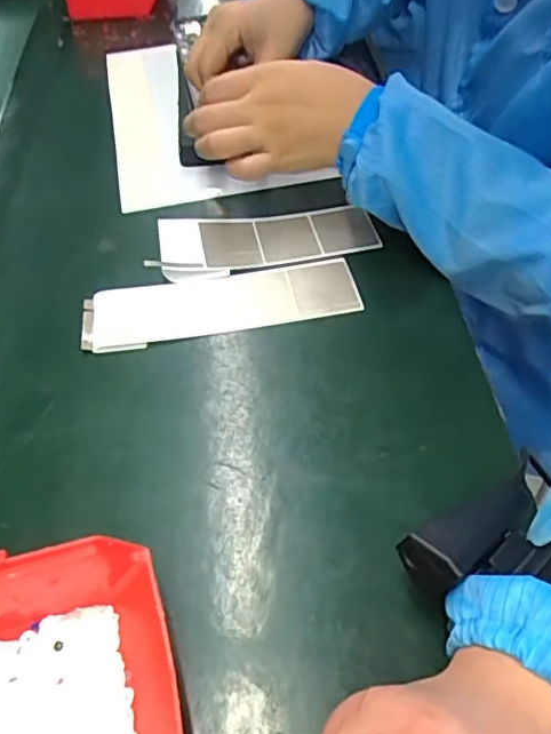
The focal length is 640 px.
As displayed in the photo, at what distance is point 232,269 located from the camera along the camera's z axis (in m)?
0.482

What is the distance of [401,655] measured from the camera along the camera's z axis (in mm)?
312

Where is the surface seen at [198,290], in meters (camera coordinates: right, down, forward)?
(-0.057, -0.056, 0.471)

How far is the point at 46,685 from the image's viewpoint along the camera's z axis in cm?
29.7

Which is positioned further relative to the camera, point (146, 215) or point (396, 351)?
point (146, 215)

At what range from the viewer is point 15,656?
308 mm

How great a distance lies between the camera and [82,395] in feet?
1.366

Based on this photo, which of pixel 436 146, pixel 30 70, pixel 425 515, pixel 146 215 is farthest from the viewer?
pixel 30 70

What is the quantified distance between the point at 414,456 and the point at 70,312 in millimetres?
264

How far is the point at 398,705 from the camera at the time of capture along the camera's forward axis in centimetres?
21.5

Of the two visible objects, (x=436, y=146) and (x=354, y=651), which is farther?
(x=436, y=146)

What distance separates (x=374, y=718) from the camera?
0.702 ft

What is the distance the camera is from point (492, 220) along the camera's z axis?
1.393ft

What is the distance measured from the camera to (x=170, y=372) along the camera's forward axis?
42.6cm

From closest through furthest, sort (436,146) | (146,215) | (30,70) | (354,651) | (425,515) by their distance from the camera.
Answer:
(354,651), (425,515), (436,146), (146,215), (30,70)

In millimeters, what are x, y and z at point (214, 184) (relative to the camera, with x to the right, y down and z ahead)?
(-53, -158, 554)

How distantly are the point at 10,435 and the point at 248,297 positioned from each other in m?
0.188

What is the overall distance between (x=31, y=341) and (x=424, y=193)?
0.948 ft

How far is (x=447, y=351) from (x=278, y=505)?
0.158 m

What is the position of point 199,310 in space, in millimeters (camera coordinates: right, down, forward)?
(-55, -41, 462)

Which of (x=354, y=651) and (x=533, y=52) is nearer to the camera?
(x=354, y=651)

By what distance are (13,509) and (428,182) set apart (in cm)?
33.2

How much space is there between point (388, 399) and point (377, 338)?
53 millimetres
